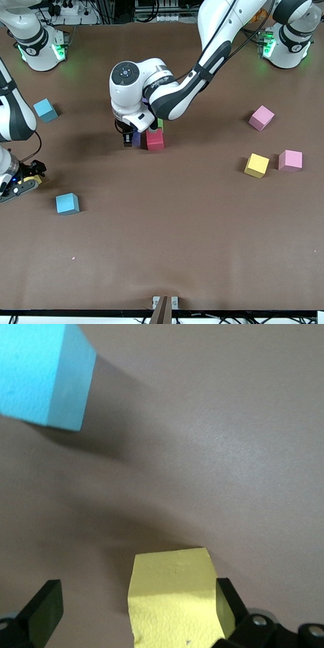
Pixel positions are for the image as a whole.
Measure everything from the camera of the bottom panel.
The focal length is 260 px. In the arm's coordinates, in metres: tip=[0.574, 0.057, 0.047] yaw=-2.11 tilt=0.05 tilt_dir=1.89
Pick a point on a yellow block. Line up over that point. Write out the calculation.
Yellow block: at (172, 597)
Spot straight below the gripper: (142, 567)
Offset right in the image: about 0.020 m
Offset up in the image: about -0.004 m
Image right, in the arm's axes = (cos(yaw), sin(yaw)) = (cos(-2.11), sin(-2.11)) = (-0.513, -0.858)
Image up, in the arm's axes = (-sin(yaw), cos(yaw)) = (0.858, -0.513)
Move = offset right * image right + offset up * image up = 0.020 * (-0.513, -0.858) + (-0.004) * (0.858, -0.513) = (-0.014, -0.015) m
New position = tip + move = (0.574, 0.057) + (-0.014, -0.015) = (0.560, 0.042) m
Distance to move = sqrt((-0.014)^2 + (-0.015)^2) = 0.021 m
Already lined up (within 0.02 m)? 0.021 >= 0.02, so no
